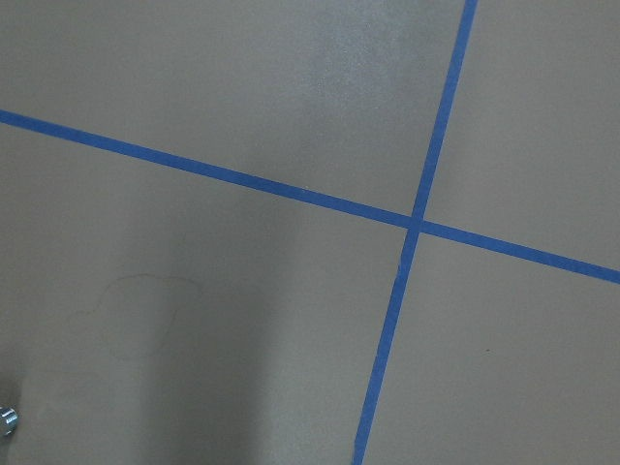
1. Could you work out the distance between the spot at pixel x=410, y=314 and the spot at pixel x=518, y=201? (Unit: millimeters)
About 130 mm.
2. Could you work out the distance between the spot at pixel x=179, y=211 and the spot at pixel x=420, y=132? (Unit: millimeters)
About 208 mm.
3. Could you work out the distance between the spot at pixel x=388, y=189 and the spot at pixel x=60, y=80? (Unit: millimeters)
About 283 mm.
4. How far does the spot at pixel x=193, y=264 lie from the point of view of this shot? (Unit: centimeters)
About 36.0 cm.
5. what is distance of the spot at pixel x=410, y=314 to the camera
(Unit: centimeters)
About 36.3 cm.
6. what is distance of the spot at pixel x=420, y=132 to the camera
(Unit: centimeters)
About 37.0 cm.
